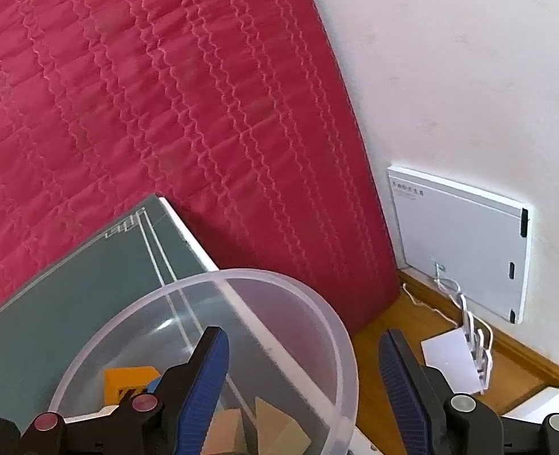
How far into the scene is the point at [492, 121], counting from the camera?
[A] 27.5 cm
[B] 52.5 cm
[B] 52.5 cm
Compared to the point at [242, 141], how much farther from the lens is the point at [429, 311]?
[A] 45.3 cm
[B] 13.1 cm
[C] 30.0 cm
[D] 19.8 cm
[C] 30.0 cm
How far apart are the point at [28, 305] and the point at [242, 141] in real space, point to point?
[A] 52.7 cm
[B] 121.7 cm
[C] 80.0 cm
[A] 52.7 cm
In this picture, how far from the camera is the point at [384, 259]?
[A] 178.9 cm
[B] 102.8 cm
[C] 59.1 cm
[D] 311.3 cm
[B] 102.8 cm
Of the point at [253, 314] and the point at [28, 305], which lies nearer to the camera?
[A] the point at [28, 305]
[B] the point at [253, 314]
[B] the point at [253, 314]
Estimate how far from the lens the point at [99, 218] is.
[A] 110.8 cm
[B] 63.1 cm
[B] 63.1 cm
